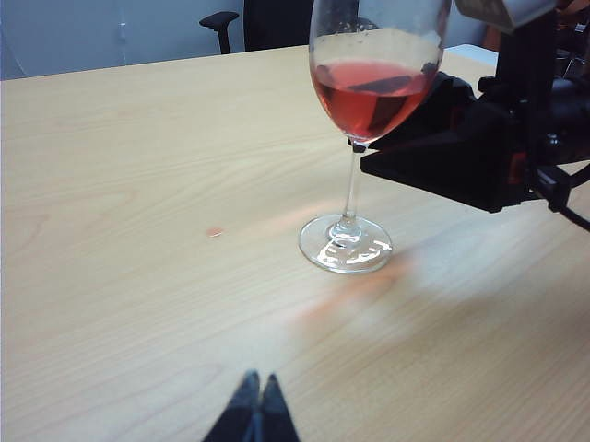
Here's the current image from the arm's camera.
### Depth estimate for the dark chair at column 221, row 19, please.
Around 161.7 centimeters.

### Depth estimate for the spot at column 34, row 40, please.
Around 154.6 centimeters.

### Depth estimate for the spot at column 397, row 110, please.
Around 22.0 centimeters.

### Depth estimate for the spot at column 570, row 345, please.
Around 26.7 centimeters.

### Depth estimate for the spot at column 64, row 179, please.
Around 39.0 centimeters.

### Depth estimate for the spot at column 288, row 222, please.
Around 35.6 centimeters.

